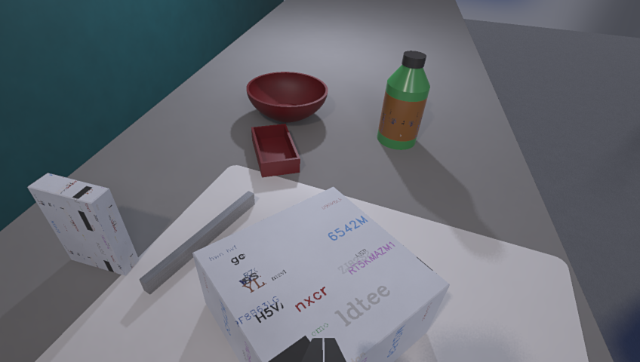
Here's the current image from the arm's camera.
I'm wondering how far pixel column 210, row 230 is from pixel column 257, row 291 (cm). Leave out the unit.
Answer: 13.5
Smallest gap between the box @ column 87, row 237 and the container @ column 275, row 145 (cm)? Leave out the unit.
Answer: 17.0
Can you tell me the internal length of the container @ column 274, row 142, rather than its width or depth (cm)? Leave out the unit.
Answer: 8.3
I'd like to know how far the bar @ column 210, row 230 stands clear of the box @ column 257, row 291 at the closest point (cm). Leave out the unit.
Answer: 4.7
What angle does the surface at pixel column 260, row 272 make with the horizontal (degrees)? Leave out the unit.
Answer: 0
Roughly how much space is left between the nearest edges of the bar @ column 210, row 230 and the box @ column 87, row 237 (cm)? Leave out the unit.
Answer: 2.6
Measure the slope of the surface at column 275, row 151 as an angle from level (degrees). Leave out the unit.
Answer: 0
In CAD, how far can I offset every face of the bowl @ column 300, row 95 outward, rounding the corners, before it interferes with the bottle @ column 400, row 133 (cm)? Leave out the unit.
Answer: 8.8
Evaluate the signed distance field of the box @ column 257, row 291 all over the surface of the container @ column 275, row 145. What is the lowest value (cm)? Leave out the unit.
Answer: 11.5
